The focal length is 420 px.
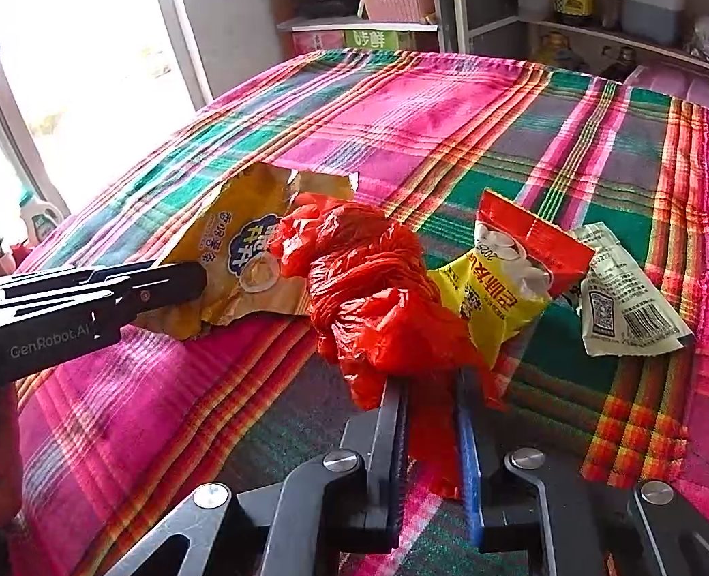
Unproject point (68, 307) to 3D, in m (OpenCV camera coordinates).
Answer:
(-0.100, 0.007, 0.120)

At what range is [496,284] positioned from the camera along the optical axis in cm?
14.4

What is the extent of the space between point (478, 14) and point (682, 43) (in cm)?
53.4

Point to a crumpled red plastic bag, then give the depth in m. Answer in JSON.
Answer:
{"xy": [375, 295], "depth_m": 0.120}

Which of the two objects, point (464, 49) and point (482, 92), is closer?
point (482, 92)

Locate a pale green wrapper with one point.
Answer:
(622, 300)

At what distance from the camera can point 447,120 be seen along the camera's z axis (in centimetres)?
29.1

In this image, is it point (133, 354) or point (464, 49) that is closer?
point (133, 354)

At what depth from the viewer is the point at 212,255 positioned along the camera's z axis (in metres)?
0.204

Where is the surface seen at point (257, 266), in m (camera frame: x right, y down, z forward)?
(-0.047, -0.010, 0.200)

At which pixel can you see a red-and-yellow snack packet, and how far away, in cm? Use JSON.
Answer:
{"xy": [504, 288], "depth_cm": 14.3}

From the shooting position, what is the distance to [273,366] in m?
0.175

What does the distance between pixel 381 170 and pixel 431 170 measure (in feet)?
0.106

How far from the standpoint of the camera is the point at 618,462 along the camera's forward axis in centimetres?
11.0

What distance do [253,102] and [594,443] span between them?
0.432 metres

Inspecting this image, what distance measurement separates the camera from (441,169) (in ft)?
0.802

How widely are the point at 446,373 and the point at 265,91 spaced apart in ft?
1.380

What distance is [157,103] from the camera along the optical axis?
146.2cm

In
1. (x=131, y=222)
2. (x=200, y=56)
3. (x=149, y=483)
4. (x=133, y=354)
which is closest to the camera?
(x=149, y=483)

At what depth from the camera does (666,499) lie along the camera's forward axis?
0.175 feet
